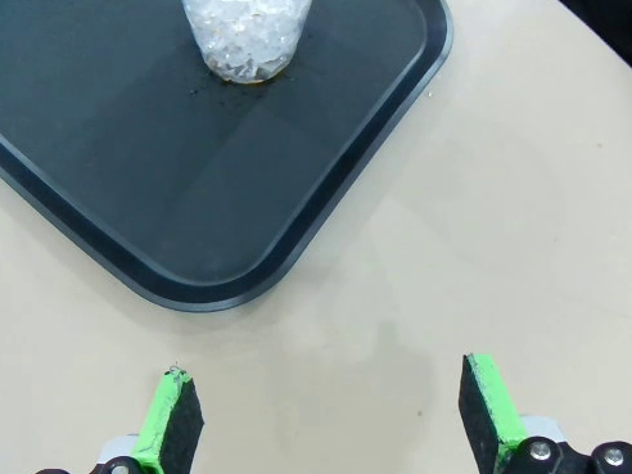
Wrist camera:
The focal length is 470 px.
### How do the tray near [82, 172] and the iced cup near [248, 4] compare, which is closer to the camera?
The iced cup is in front.

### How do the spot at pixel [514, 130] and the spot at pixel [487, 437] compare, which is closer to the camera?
The spot at pixel [487, 437] is in front.

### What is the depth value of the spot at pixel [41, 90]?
The camera is 25 centimeters from the spot at pixel [41, 90].

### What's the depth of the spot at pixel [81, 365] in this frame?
I'd say 24 centimeters.

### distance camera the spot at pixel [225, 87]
Roughly 27 centimeters from the viewpoint.

